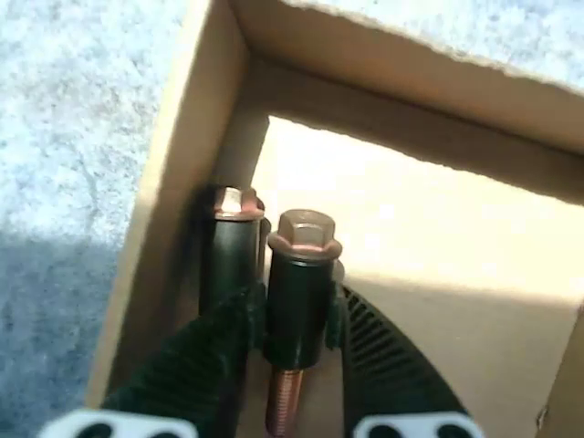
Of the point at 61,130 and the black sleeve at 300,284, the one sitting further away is the point at 61,130.
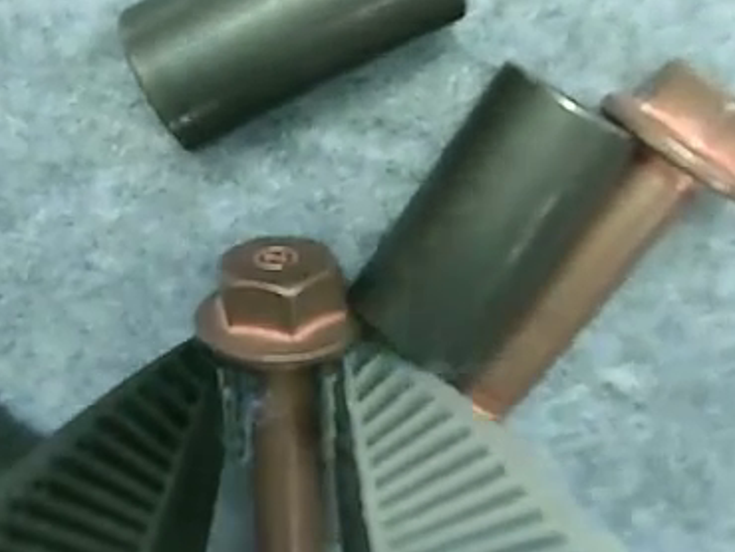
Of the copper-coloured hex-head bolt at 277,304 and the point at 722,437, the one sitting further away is the point at 722,437.
